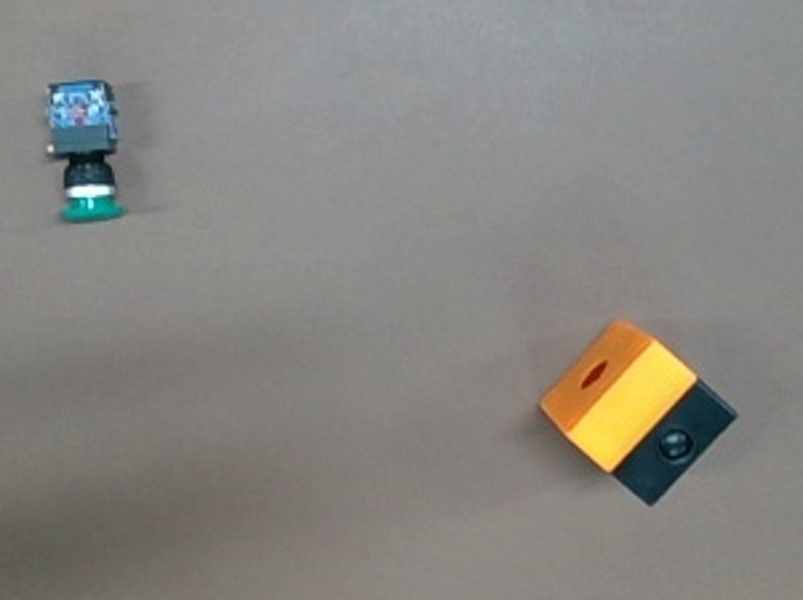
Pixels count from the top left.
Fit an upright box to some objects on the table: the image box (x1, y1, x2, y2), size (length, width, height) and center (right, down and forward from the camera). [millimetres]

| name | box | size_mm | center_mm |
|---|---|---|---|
| orange and black block | [542, 320, 736, 504] | [74, 72, 76] | [131, 60, 616] |

